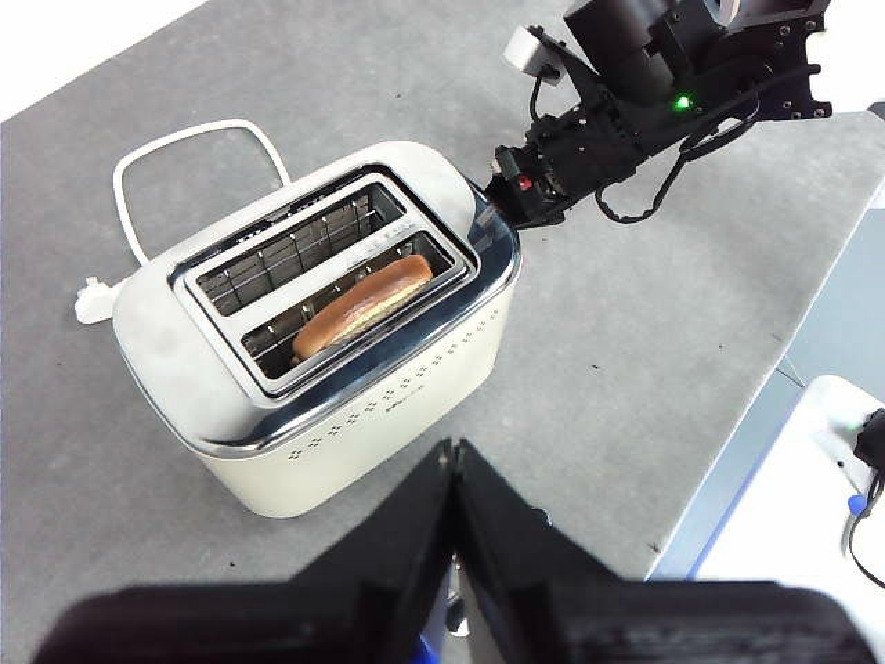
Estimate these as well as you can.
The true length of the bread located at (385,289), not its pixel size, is 3.9 in.
